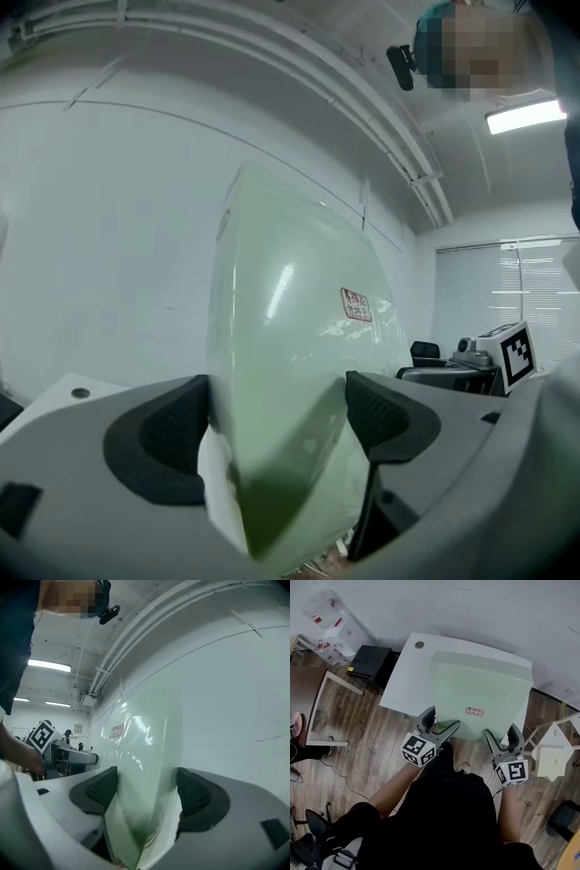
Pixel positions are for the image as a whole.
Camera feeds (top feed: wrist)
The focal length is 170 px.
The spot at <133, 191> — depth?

57.7 cm

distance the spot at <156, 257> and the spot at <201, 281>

24.2 cm

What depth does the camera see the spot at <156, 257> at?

66.4 cm

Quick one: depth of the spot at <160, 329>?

67.1 cm

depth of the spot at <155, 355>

65.2 cm

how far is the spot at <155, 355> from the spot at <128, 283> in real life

36.5 cm

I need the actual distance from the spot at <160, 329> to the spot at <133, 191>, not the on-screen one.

69.9 cm

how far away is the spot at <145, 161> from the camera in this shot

59.0 cm

